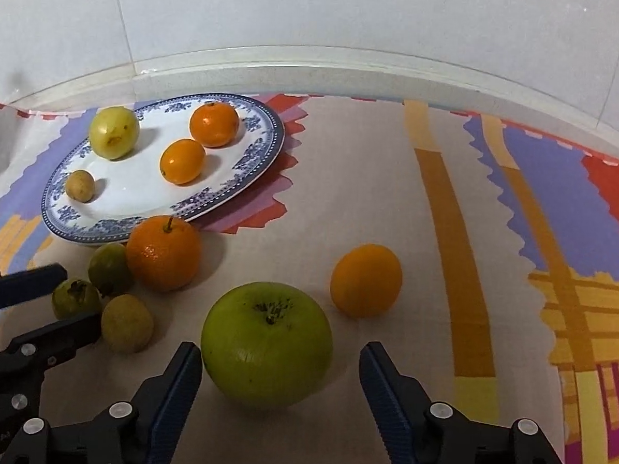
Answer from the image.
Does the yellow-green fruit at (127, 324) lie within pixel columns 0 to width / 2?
yes
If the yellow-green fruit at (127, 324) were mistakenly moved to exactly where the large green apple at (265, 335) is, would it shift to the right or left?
right
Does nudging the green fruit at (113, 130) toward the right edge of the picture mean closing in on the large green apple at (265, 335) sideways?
yes
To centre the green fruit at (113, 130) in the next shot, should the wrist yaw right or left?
left
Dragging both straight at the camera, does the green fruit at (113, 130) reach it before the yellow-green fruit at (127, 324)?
no
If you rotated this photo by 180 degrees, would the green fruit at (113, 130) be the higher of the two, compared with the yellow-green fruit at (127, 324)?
no
